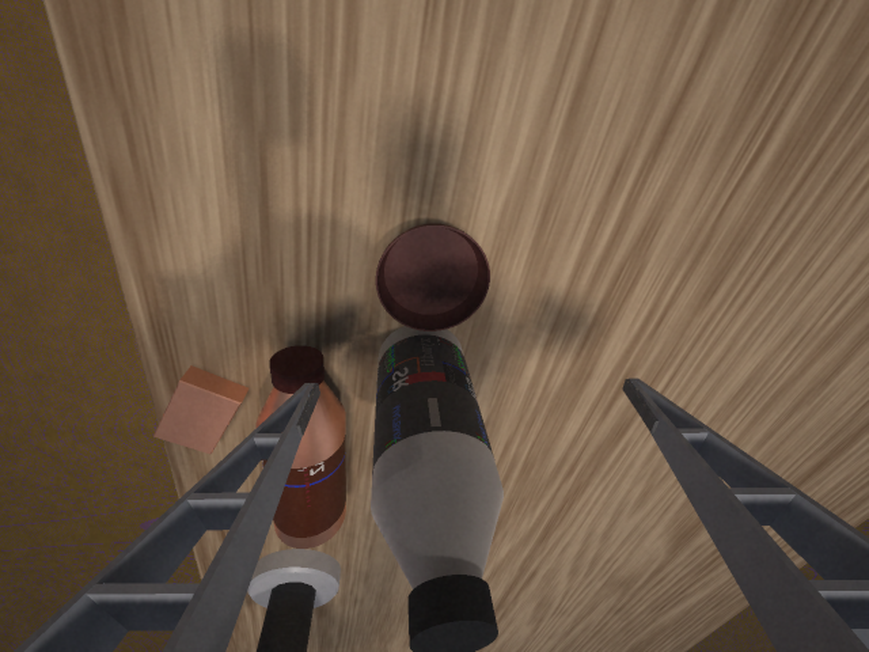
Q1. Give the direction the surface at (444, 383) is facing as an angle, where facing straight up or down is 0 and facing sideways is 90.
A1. 90°

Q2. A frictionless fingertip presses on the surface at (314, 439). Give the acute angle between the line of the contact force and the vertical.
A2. 37°

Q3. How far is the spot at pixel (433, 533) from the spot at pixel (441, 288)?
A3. 5 inches

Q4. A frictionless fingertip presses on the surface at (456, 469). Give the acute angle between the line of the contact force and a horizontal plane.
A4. 28°

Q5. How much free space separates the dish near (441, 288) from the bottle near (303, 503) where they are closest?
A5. 2 inches

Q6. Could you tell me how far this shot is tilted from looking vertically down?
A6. 32°

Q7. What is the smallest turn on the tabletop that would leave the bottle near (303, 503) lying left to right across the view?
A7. 83°

